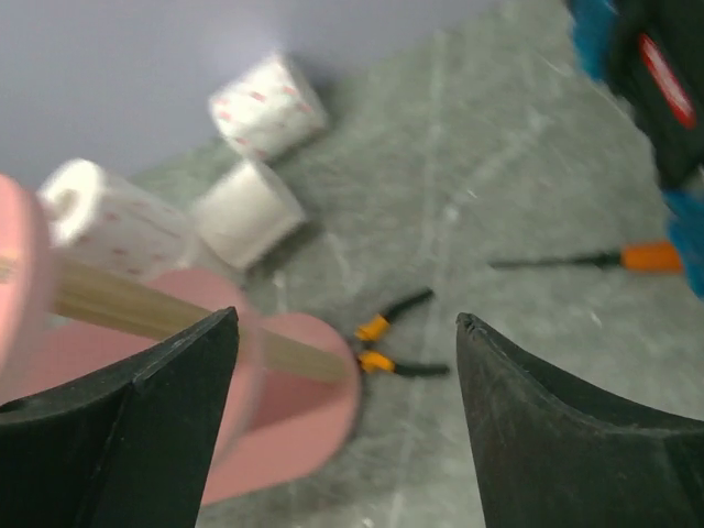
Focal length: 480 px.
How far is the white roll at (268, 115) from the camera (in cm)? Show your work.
True span ~ 10.5 cm
Opposite edges: (245, 75), (288, 148)
Span in pixels = sqrt((288 - 245)**2 + (148 - 75)**2) = 85 px
Depth = focal length * true span / span in pixels = 480 * 10.5 / 85 = 59.3 cm
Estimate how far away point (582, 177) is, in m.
0.486
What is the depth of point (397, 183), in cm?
58.3
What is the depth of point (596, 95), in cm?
50.9
